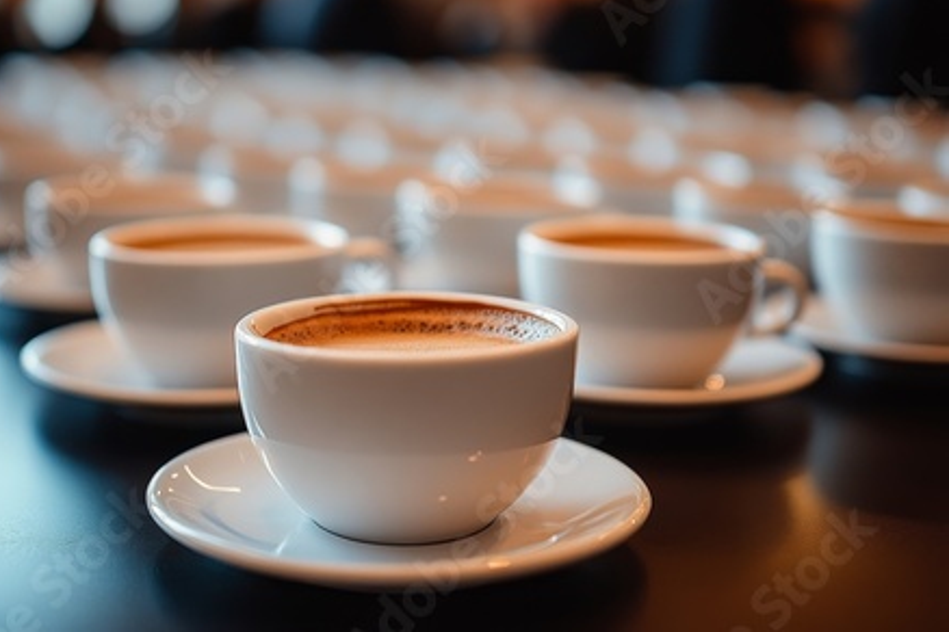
From where this photo was taken, how far away is the cup rim at (386, 356)? Round it. -> It's about 59 cm away.
Depth reading at the white saucer at (313, 555)? Round it. -> It's 60 cm away.
How much farther than pixel (484, 472) is pixel (614, 420) from the camera? Round it. -> It's 15 cm deeper.
Tell me the distance from the viewpoint to pixel (908, 377). Round it. -> That's 83 cm.
how far away is pixel (692, 494) from the camera in this shot
Round it. -> Roughly 68 cm from the viewpoint.
